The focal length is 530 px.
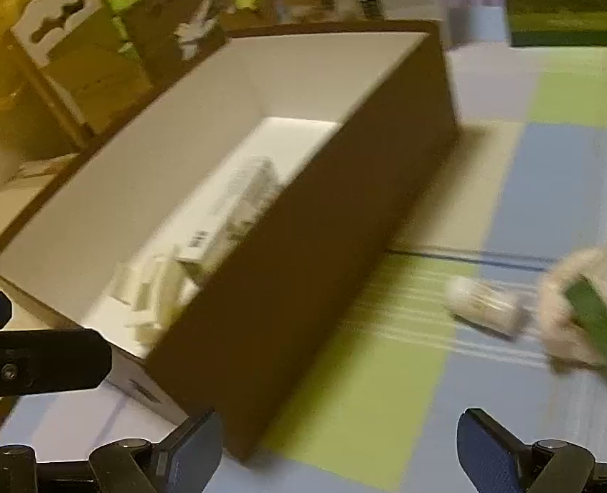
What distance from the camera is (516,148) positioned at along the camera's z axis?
0.426 m

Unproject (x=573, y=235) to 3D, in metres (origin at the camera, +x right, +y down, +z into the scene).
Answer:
(0.188, -0.011, 0.343)

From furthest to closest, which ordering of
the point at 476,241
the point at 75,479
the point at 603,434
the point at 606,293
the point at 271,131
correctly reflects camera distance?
the point at 271,131 > the point at 476,241 > the point at 603,434 > the point at 606,293 > the point at 75,479

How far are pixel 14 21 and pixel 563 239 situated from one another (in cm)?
145.5

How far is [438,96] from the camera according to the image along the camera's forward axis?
409mm

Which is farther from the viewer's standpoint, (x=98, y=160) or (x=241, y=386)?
(x=98, y=160)

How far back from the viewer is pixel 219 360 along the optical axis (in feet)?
0.889

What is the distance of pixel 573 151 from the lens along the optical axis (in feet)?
1.317

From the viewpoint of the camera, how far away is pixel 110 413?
370 millimetres

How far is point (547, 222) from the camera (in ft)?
1.182

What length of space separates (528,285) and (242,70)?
37.4 cm

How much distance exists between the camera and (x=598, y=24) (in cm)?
48.1

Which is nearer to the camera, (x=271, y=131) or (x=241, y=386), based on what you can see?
(x=241, y=386)

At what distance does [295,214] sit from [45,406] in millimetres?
277

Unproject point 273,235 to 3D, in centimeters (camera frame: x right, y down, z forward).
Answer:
(-1.6, -0.6, 28.6)

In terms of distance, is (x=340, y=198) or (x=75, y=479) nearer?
(x=75, y=479)

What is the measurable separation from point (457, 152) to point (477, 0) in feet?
4.040

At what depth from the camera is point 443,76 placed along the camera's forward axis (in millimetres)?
409

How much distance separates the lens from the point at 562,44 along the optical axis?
1.699 feet

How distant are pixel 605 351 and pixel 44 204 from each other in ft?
1.372

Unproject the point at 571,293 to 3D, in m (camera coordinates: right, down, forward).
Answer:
(0.130, 0.021, 0.238)

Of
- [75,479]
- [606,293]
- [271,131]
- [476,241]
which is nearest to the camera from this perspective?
[75,479]

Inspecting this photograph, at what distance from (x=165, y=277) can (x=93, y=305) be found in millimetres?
98
